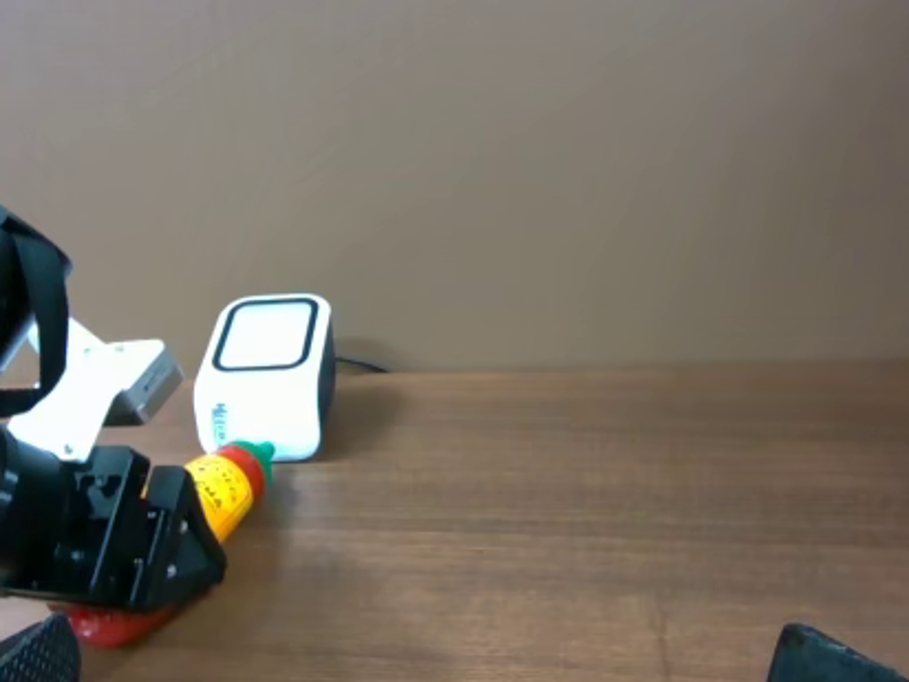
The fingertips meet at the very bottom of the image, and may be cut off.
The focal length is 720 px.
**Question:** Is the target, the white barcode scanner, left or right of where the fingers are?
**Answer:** Hmm, left.

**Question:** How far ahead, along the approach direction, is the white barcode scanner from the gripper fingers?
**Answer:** 38.6 cm in the pointing direction.

